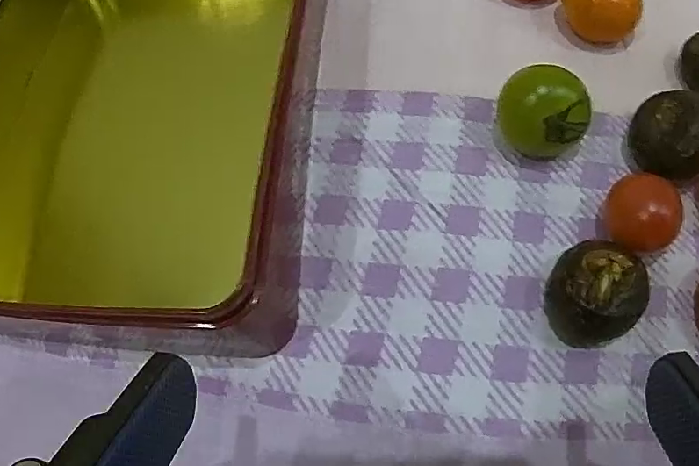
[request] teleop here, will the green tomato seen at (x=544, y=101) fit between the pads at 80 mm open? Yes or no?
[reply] yes
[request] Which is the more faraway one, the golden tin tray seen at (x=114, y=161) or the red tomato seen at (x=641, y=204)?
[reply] the golden tin tray
